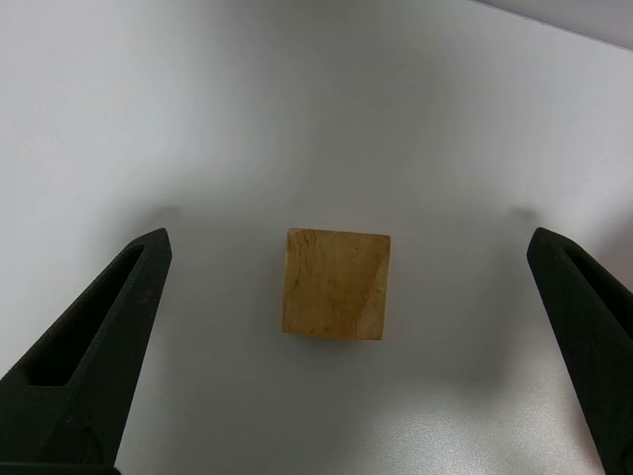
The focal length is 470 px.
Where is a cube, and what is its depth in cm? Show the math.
Pixel: (335, 284)
Opposite edges: (331, 339), (339, 231)
Apparent span = sqrt((339 - 331)^2 + (339 - 231)^2) = 108 px
Actual span ≈ 2.7 cm
Depth = focal length * actual span / apparent span = 470 * 2.7 / 108 = 11.8 cm
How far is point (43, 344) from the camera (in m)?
0.08
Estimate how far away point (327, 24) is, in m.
0.14
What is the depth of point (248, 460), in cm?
14.4
